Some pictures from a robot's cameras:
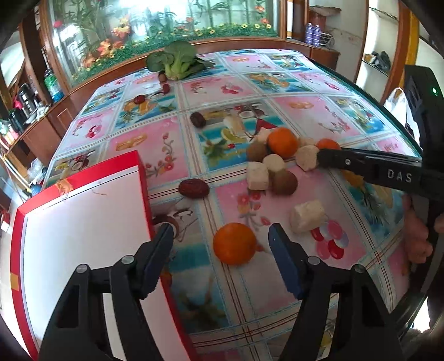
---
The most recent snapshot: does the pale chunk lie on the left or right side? right
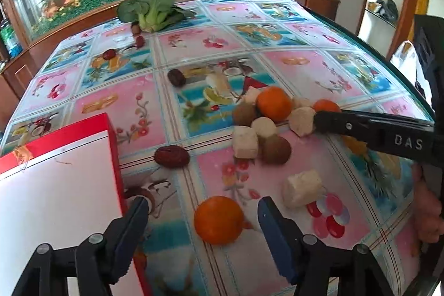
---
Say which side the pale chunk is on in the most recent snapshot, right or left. right
